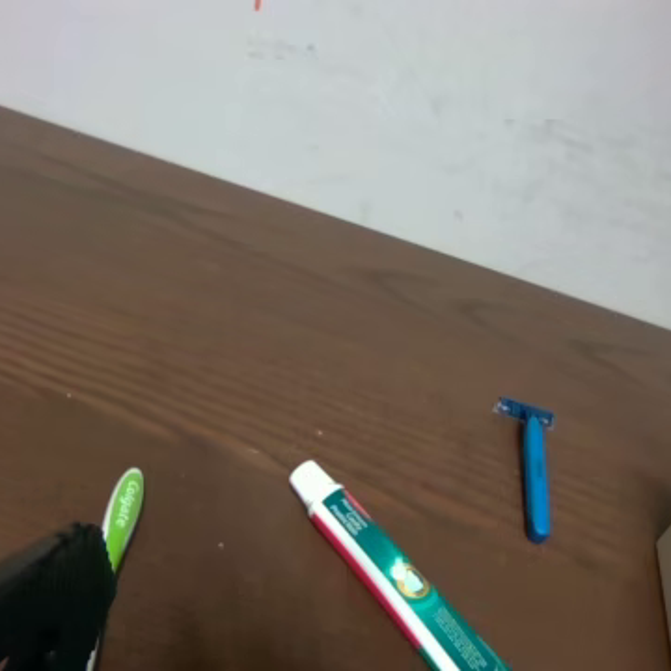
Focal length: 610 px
### A person stands in front of the camera, facing it. Which of their hands, right or left, is nearer to the toothpaste tube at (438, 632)?
left

### To put the toothpaste tube at the image centre by sliding the object itself, should it move left or right?
left

